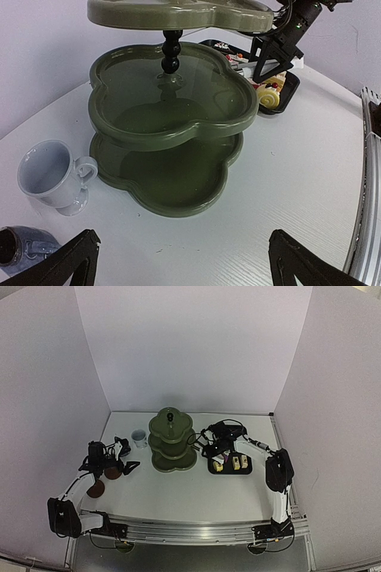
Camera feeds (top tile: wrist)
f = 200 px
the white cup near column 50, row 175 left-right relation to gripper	left
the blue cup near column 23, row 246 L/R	left
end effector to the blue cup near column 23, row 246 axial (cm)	3.0
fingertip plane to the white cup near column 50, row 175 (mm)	149
